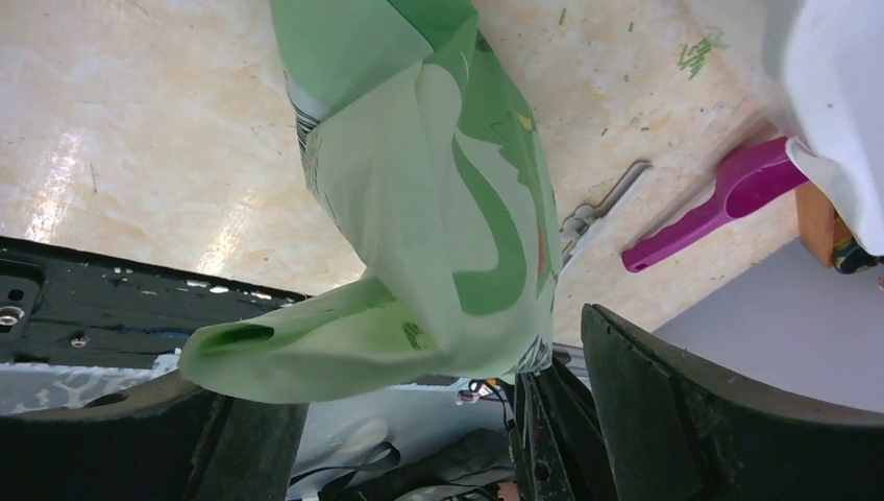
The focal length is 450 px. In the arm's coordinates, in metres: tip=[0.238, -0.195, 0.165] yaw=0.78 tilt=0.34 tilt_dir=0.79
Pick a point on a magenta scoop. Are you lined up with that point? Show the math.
Magenta scoop: pixel (759, 174)
Spot straight below the gripper: (353, 79)
Error right in the image ≈ 0.349 m
Error up in the image ≈ -0.142 m
Image right, in the arm's axes = (cos(yaw), sin(yaw)) = (cos(0.78), sin(0.78)) = (0.711, 0.703)
Image up, in the arm's axes = (-sin(yaw), cos(yaw)) = (-0.703, 0.711)
Move = error right · image right + error up · image up = 0.349 · (0.711, 0.703) + (-0.142) · (-0.703, 0.711) = (0.348, 0.144) m
New position = tip + move = (0.238, -0.195) + (0.348, 0.144) = (0.586, -0.051) m
Length of the move = √(0.348² + 0.144²) = 0.377 m
Lined up (within 0.02 m)? 0.377 ≥ 0.02, so no
